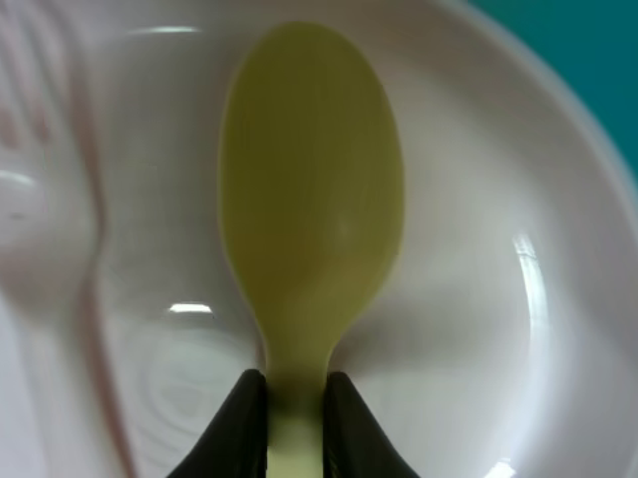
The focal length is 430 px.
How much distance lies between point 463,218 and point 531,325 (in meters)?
0.028

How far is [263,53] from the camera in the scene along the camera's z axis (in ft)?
0.261

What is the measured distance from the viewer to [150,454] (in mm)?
109

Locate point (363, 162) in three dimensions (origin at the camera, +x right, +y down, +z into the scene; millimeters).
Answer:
(9, -15, 84)

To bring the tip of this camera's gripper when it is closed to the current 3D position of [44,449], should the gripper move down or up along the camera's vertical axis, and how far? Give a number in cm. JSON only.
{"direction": "down", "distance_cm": 2.0}

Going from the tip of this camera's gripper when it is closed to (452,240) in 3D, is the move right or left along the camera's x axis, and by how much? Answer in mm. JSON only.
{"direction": "right", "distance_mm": 33}

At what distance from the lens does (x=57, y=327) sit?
9.4 centimetres

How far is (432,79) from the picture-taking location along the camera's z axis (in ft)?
0.271

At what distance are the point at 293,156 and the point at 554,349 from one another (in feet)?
0.228

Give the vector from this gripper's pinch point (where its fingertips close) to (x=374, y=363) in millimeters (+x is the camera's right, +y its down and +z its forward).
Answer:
(18, -6, 3)

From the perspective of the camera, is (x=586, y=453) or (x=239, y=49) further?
(x=586, y=453)

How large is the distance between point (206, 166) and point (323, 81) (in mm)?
28

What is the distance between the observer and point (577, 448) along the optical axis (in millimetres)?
101

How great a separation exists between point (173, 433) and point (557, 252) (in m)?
0.098

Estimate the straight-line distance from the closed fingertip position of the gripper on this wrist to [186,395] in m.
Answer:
0.027

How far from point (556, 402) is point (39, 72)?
0.411 ft

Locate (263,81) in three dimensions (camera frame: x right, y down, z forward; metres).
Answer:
(-0.010, -0.030, 0.081)

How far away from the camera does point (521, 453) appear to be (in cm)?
10.6

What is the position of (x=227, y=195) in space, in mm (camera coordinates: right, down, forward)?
(-19, -9, 87)

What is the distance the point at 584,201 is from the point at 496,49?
35mm

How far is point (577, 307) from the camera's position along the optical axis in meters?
0.093

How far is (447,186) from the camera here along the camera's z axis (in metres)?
0.087

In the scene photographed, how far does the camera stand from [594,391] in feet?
0.319
